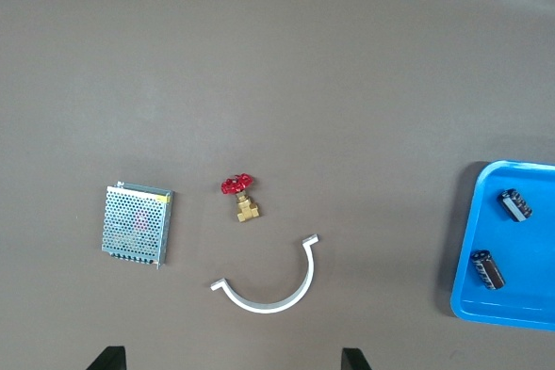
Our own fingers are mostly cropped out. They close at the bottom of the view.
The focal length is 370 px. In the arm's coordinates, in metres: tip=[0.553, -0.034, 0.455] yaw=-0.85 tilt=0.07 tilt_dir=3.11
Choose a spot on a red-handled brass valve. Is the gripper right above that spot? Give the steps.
Red-handled brass valve: pixel (236, 185)
Going straight down, the gripper lands at: (264, 227)
Error right in the picture ≈ -0.042 m
Error up in the picture ≈ 0.072 m
Picture right, in the arm's axes = (cos(yaw), sin(yaw)) = (cos(-0.85), sin(-0.85)) = (0.660, -0.751)
Picture up, in the arm's axes = (-sin(yaw), cos(yaw)) = (0.751, 0.660)
Move = error right × picture right + error up × picture up = -0.042 × (0.660, -0.751) + 0.072 × (0.751, 0.660) = (0.026, 0.079) m
New position = tip + move = (0.553, -0.034) + (0.026, 0.079) = (0.579, 0.045) m
Distance to move = √(0.026² + 0.079²) = 0.083 m
Lined up (within 0.02 m)? 0.083 ≥ 0.02, so no
